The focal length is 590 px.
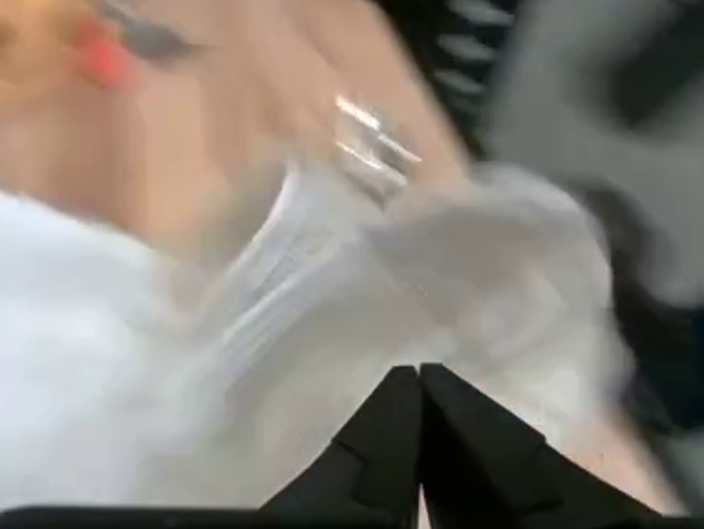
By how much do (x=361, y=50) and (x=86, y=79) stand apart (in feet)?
0.580

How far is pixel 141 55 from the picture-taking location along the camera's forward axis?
36.4cm

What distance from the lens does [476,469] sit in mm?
67

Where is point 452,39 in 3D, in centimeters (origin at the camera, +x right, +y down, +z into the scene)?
(10.6, -23.7, 63.5)

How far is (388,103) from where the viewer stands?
372 mm

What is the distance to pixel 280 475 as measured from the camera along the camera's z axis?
0.668ft

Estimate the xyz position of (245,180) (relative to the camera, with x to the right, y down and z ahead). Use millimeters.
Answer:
(-55, -43, 306)

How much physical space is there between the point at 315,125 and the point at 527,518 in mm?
311

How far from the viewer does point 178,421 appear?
0.206m

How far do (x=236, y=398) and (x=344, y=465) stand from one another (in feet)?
0.517

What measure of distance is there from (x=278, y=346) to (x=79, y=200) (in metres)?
0.128

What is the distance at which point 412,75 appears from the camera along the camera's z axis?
1.305 feet

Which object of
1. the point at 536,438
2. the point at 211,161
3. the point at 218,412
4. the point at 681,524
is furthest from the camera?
the point at 211,161

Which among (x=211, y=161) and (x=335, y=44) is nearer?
(x=211, y=161)

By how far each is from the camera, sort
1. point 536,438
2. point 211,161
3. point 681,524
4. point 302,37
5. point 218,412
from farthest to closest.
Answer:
1. point 302,37
2. point 211,161
3. point 218,412
4. point 536,438
5. point 681,524

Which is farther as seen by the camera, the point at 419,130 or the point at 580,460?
the point at 419,130

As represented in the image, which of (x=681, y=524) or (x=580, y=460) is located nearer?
(x=681, y=524)

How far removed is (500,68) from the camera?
0.684 metres

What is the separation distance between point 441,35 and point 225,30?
0.300 metres

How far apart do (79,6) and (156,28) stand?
0.047 metres

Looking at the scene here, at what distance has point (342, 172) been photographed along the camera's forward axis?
12.65 inches

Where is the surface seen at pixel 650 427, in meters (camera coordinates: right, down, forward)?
(0.125, 0.068, 0.245)

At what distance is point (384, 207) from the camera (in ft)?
1.007
